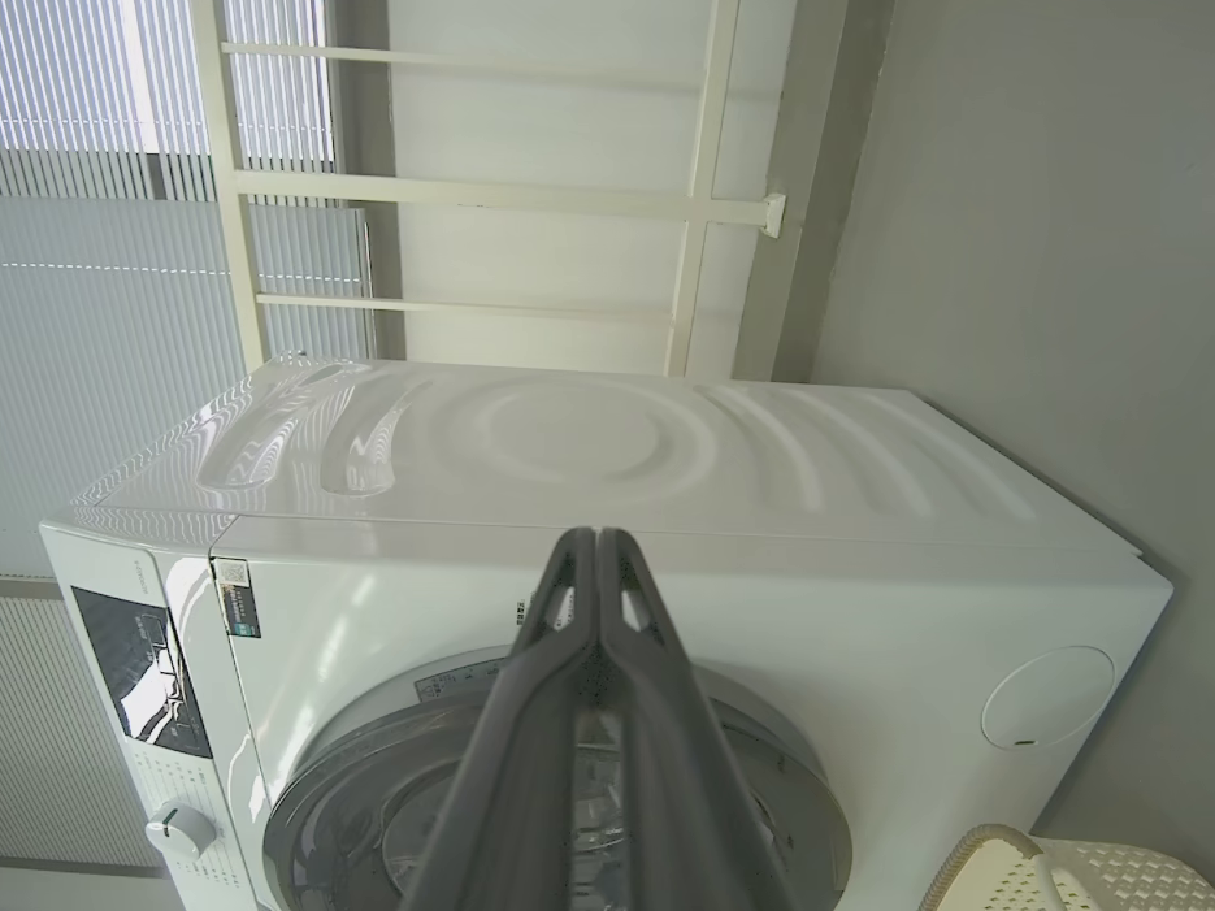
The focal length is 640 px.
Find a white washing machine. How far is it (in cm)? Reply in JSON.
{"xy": [298, 562], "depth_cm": 40.2}
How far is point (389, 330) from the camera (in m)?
1.210
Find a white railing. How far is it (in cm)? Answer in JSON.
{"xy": [690, 207], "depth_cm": 108.2}
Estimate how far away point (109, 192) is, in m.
1.121
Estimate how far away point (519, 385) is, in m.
0.691
